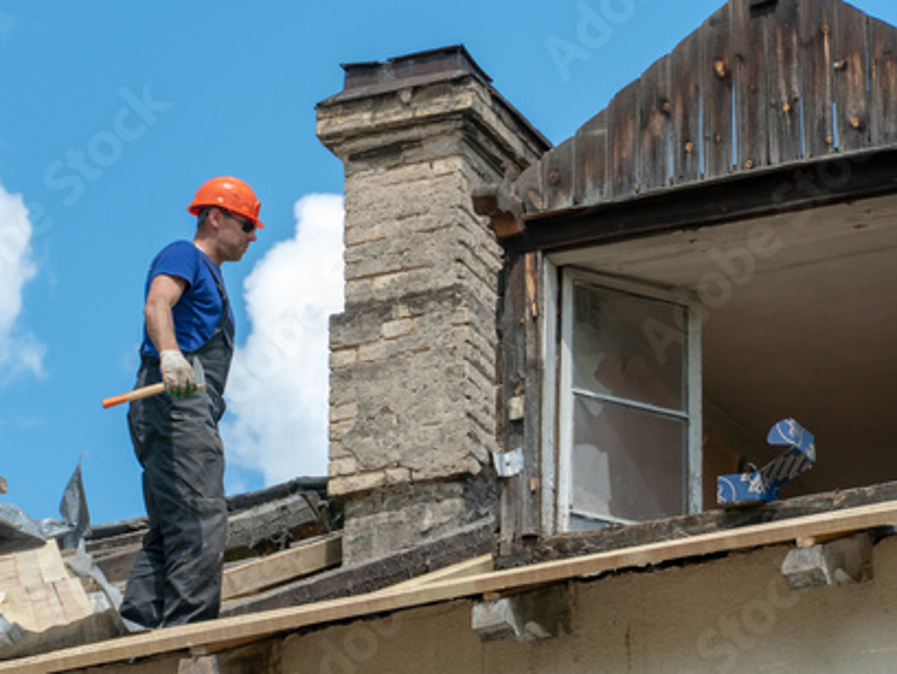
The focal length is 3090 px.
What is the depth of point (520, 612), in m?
11.48
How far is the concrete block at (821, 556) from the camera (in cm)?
1055.8
